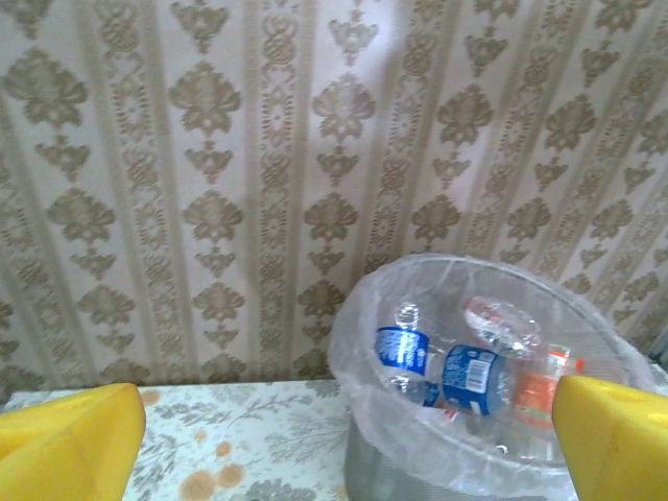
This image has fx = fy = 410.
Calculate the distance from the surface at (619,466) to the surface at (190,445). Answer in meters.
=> Approximately 0.583 meters.
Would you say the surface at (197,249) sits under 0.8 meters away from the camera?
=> Yes.
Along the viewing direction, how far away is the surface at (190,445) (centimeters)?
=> Approximately 54.8 centimeters.
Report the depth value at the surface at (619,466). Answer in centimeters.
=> Approximately 7.2 centimeters.
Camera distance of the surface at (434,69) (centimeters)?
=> Approximately 42.5 centimeters.
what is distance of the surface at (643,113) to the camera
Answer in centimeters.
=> Approximately 50.0 centimeters.
